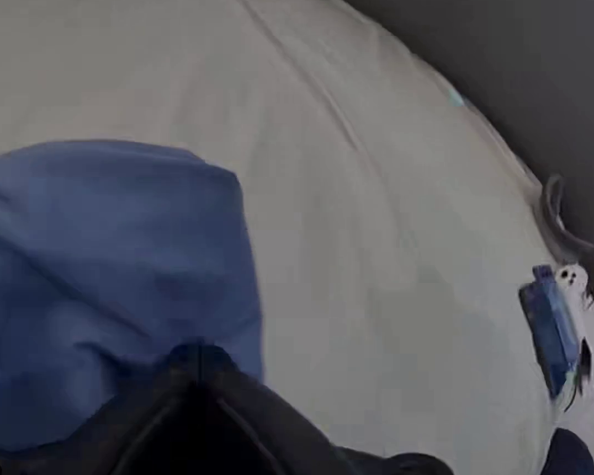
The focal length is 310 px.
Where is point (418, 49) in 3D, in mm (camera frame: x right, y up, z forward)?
(369, 495, 745)

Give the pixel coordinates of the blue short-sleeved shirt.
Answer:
(30, 281)

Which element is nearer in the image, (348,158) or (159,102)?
(159,102)

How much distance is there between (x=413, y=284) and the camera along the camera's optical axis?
23.4 cm

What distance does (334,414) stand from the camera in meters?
0.16

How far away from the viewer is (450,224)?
0.31 metres

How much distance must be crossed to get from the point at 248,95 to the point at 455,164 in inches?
11.77

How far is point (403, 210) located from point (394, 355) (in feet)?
0.43

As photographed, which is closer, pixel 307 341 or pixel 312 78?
pixel 307 341

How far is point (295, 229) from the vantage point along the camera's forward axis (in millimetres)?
205

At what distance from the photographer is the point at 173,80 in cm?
23.0

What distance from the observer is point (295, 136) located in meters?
0.26

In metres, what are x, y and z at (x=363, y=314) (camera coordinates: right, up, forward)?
(0.044, -0.048, 0.197)

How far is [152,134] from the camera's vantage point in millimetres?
189

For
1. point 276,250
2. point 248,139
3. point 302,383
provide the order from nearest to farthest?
point 302,383, point 276,250, point 248,139

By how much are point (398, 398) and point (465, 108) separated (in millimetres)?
671

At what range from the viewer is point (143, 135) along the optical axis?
0.609ft

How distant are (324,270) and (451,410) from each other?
0.479 feet
